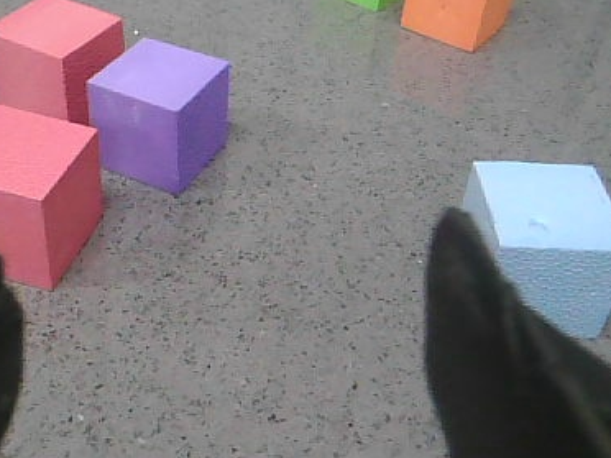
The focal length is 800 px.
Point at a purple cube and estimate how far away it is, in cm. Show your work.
Location: (160, 97)
Edge pixels: (136, 180), (176, 46)
Size in the image = √((176 − 136)² + (180 − 46)²) = 140 px
Actual size ≈ 8.2 cm
Depth = focal length × actual size ÷ size in the image = 800 × 8.2 ÷ 140 = 46.9 cm
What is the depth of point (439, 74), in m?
0.582
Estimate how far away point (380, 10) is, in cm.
65.8
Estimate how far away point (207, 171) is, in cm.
48.1
